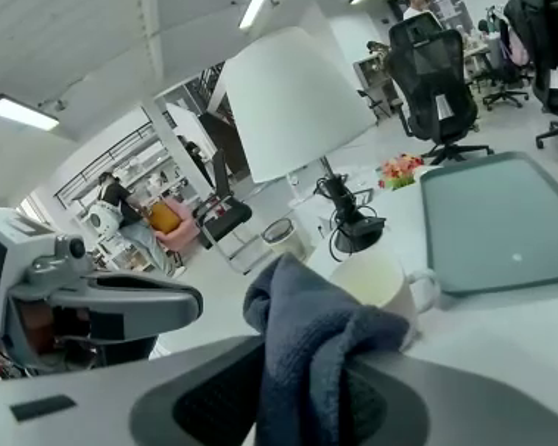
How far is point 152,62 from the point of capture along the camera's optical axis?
2.654 m

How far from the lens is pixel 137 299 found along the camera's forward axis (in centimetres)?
12.8

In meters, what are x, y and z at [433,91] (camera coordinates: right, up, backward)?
(0.963, 0.820, -1.110)

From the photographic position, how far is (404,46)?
1005 millimetres

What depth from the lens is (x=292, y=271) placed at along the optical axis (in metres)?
0.112

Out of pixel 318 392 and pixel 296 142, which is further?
pixel 296 142

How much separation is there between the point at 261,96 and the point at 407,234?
318 mm

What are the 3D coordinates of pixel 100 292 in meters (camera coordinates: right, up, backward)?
(-0.121, -0.047, -0.125)

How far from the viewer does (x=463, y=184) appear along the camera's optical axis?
371mm

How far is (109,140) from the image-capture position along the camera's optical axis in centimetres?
359.4

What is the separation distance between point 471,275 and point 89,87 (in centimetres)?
389.1

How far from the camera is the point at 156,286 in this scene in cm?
14.8

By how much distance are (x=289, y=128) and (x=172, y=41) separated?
11.971ft

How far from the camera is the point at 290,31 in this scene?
0.804 ft

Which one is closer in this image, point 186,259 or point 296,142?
point 296,142

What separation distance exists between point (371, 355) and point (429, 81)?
1.630 meters

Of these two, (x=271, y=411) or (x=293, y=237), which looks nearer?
(x=271, y=411)
